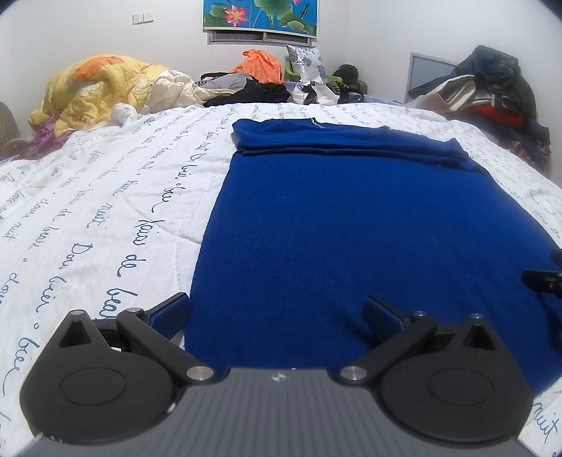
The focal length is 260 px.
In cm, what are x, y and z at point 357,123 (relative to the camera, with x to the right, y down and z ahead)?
(19.0, -26.4, 55.9)

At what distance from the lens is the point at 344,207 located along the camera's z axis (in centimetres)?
23.1

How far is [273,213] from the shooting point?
0.728 ft

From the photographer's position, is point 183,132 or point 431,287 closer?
point 431,287

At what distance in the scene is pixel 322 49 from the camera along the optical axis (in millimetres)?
2287

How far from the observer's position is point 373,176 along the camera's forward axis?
289 millimetres

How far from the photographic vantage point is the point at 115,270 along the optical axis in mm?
166

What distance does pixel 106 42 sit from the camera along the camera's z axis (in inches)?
50.77

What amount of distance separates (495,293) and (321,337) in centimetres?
14.7

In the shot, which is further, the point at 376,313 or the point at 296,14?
the point at 296,14

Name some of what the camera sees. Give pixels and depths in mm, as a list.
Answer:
- white quilt [105,197]: 254 mm
- yellow comforter [95,88]: 608 mm
- blue knit sweater [351,218]: 219 mm

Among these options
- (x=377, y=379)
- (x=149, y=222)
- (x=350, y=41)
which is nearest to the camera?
(x=377, y=379)

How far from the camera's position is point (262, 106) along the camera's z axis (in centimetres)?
68.8

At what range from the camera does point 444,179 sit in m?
0.302

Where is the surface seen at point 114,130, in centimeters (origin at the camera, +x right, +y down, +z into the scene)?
(-41.0, -26.6, 53.0)

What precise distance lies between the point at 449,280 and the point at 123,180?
1.191 ft

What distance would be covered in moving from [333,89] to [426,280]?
1.076 metres

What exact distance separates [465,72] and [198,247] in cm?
208.6
